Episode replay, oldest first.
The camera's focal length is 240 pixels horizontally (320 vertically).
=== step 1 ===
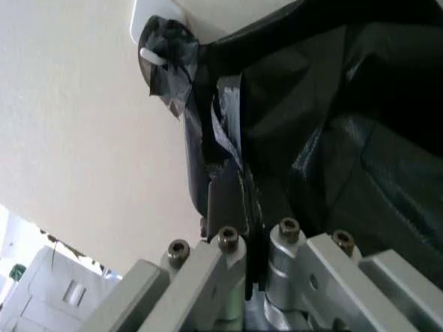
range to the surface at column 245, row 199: 0.116 m.
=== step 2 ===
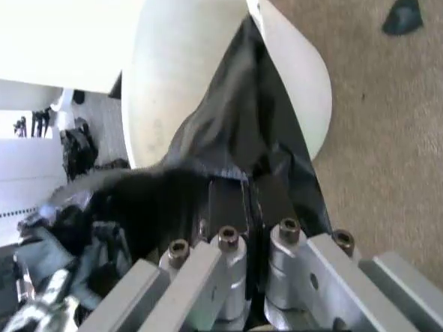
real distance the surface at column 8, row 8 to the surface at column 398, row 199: 0.814 m.
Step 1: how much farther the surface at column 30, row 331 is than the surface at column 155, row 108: 0.676 m.
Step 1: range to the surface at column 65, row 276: 1.109 m.
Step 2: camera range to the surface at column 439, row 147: 0.340 m.
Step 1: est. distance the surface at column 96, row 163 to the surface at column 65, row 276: 0.971 m.
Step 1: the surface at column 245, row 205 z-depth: 0.113 m.
